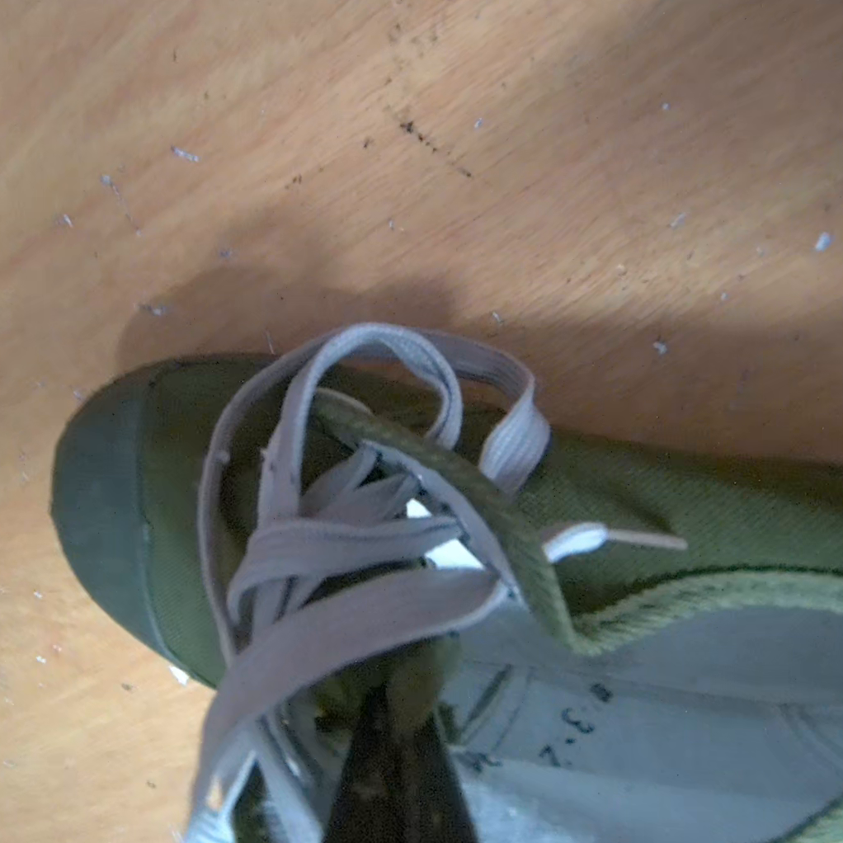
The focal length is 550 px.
- How far should you strafe to line up with the green shoe seen at (788,591) (cm)? A rough figure will do. Count right as positive.
= 8
- Would the green shoe seen at (788,591) remain out ahead of the end effector after it moves 1.2 cm forward? True or false?
= True.
